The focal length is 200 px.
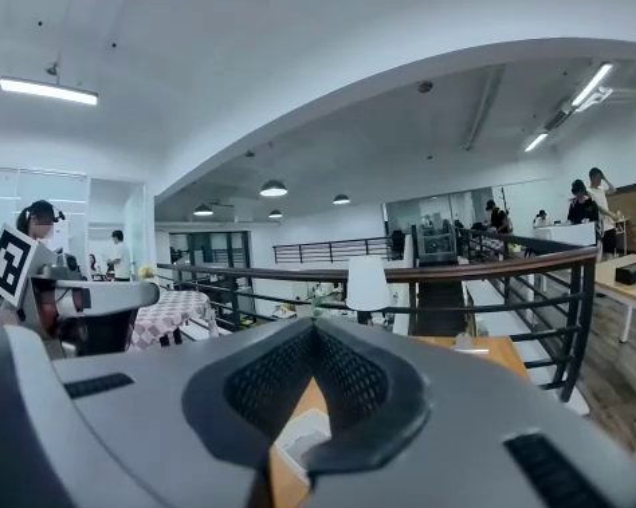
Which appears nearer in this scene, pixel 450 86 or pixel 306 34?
pixel 306 34

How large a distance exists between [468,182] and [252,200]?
20.888ft

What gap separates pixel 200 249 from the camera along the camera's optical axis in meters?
6.315

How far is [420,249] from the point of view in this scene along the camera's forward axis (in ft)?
18.396

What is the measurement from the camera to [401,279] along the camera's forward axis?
1042 mm

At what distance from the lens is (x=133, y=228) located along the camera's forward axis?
290.1 centimetres

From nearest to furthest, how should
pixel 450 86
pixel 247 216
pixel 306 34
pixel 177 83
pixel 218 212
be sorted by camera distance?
pixel 306 34, pixel 177 83, pixel 450 86, pixel 218 212, pixel 247 216

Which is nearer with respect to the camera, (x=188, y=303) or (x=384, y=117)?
(x=188, y=303)

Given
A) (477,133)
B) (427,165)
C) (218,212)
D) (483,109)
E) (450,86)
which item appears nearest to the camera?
(450,86)

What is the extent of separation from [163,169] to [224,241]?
4.539m

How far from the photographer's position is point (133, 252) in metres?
2.967

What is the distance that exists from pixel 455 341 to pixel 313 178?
6.082 meters

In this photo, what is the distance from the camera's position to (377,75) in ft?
2.925

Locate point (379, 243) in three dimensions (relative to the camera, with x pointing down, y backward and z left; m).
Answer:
(-0.313, -6.280, -1.929)

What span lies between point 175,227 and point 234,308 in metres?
4.727

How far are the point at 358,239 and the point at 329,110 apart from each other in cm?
536.5

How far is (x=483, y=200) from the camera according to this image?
4289 millimetres

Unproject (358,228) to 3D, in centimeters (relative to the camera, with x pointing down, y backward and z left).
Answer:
(-79.8, -636.4, -130.7)

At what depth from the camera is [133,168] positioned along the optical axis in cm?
237.9

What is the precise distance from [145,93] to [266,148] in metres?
2.609

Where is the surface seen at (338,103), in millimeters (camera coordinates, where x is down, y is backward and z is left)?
(-1028, -1161, -147)

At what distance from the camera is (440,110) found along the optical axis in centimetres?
291.9

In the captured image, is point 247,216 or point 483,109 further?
point 247,216
